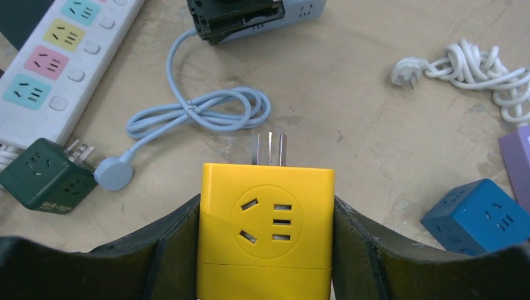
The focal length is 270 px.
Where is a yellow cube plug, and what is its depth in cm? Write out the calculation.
Position in the image: (265, 219)
Edge pixels: (199, 214), (332, 219)
Apparent size = √((332 − 199)² + (219 − 214)²) = 133 px
Real size ≈ 5.7 cm
Depth = focal length × real size ÷ apparent size = 270 × 5.7 ÷ 133 = 11.6 cm
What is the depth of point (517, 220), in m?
0.248
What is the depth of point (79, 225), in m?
0.305
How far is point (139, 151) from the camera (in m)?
0.334
